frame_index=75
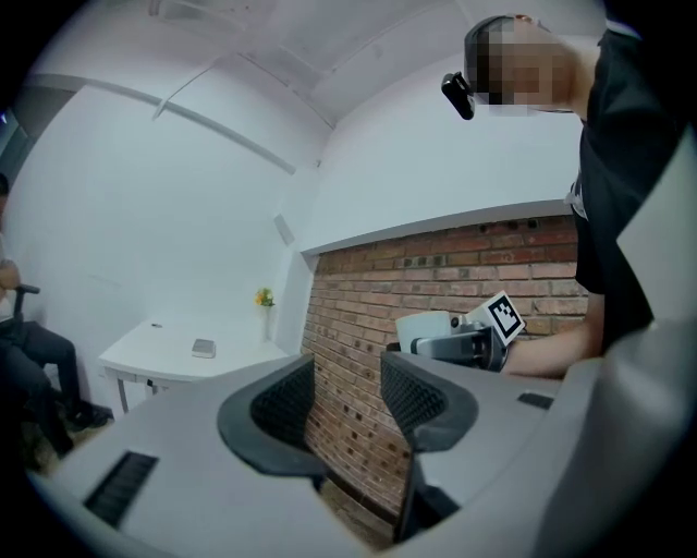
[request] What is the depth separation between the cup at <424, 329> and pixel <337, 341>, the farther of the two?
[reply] It's 0.685 m deeper.
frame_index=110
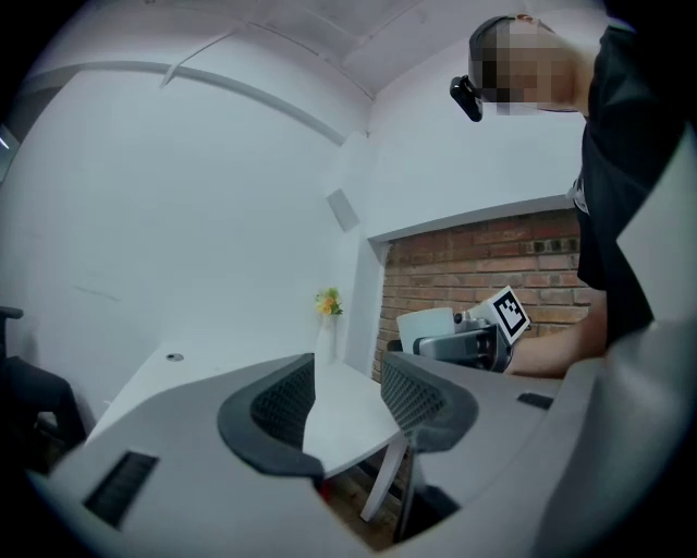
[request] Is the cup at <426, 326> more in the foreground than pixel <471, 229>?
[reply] yes
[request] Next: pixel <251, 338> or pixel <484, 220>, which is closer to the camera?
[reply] It looks like pixel <484, 220> is nearer.
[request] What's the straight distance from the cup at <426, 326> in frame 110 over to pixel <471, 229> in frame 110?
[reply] 0.638 m
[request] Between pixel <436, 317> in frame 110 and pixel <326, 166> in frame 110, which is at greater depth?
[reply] That would be pixel <326, 166> in frame 110.
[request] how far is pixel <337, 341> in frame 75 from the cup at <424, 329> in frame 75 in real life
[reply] I get 0.759 m.
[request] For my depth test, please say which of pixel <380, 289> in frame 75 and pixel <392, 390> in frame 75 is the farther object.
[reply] Pixel <380, 289> in frame 75 lies farther out.
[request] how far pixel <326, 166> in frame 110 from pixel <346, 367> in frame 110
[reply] It's about 1.123 m.
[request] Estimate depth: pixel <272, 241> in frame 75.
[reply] 1.143 m.
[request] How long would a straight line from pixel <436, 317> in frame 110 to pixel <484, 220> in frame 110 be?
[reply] Best guess: 0.642 m.
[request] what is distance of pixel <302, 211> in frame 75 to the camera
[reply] Looks like 1.144 m.
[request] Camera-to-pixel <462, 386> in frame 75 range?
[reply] Roughly 0.060 m from the viewpoint.
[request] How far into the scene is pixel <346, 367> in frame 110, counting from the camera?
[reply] Maybe 0.687 m.
